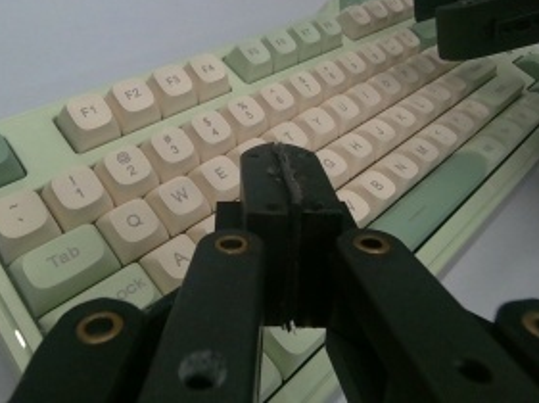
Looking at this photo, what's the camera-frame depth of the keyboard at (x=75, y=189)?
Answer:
about 13.4cm
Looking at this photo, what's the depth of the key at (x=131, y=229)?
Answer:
about 13.3cm
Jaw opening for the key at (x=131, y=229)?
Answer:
about 1.7cm
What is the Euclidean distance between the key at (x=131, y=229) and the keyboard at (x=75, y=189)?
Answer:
about 2.2cm
